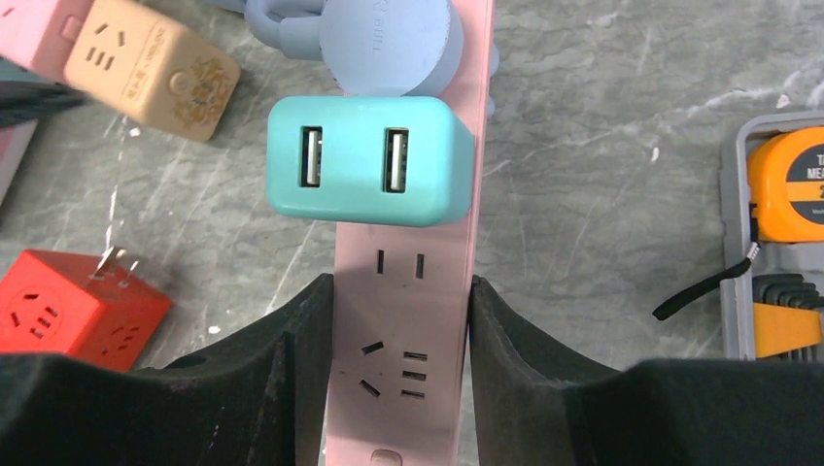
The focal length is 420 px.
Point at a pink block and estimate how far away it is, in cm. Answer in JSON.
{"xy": [41, 23], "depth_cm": 21.5}
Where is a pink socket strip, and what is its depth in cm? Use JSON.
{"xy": [404, 267], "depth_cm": 13.1}
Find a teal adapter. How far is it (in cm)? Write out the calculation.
Position in the image: (370, 155)
Endpoints: (368, 223), (372, 97)
Size in pixels = sqrt((372 - 368)^2 + (223 - 97)^2) = 126 px
Physical size ≈ 2.7 cm
Depth = focal length * physical size / size in pixels = 420 * 2.7 / 126 = 9.0 cm
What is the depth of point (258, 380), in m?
0.07
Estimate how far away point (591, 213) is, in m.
0.24
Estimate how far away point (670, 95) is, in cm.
24.1
